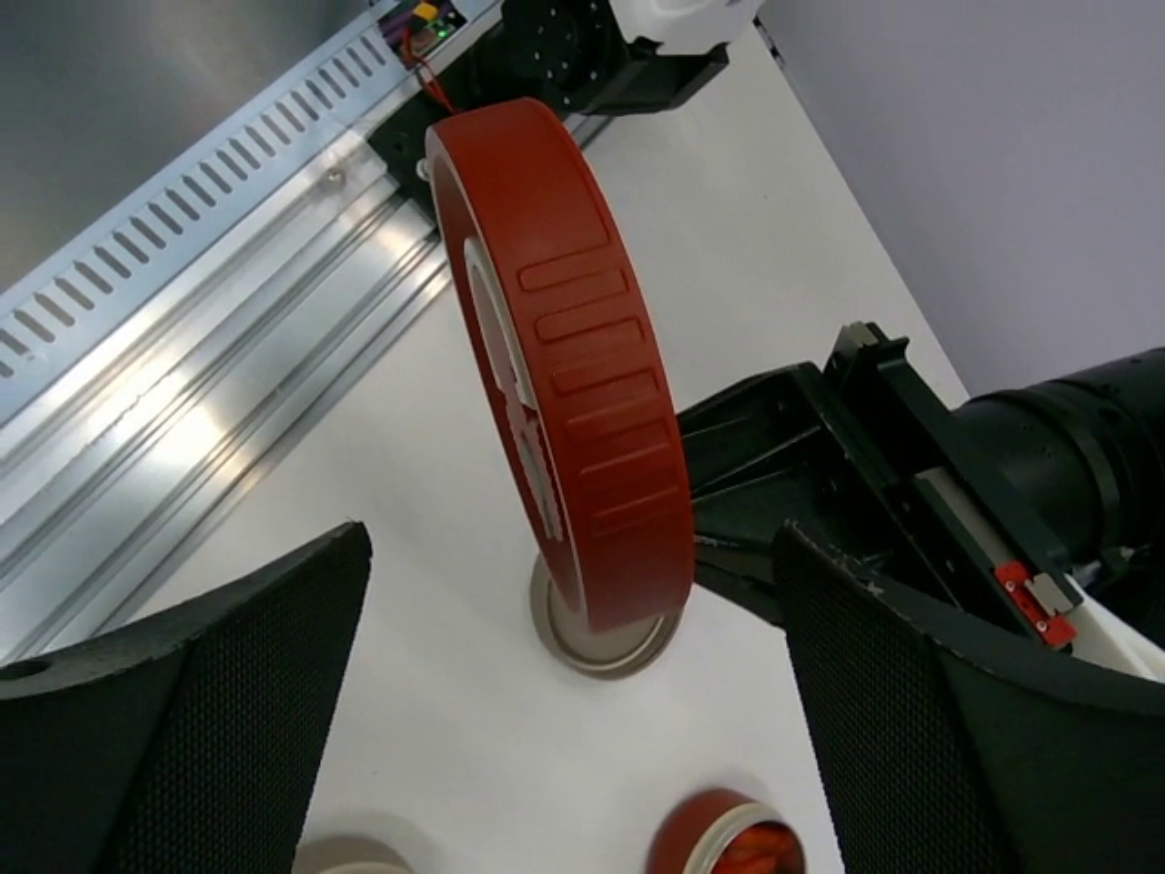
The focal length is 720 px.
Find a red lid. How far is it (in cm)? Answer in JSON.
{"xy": [548, 290], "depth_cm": 11.2}
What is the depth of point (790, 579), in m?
0.134
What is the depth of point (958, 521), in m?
0.170
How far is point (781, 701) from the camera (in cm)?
58.0
